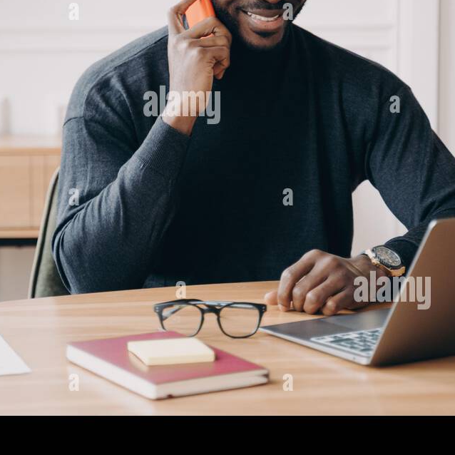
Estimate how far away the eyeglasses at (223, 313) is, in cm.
123.6
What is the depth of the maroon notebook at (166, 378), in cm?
97.0
